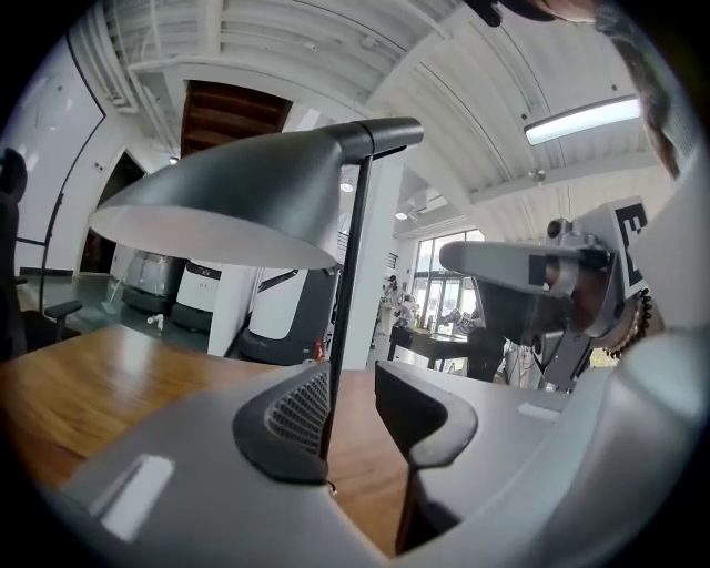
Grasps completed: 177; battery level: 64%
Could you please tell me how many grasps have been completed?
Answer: 177 grasps
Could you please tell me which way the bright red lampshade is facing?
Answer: The lampshade is dark grey, not red; it faces downward.
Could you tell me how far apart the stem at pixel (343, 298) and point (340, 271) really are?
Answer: 143.2 cm
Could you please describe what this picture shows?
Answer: A wide-angle view from a gripper shows its two dark fingers on either side of the thin stem of a desk lamp, with a wooden table and a bright indoor workspace behind.
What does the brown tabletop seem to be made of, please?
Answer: It seems to be made of wood with a glossy finish.
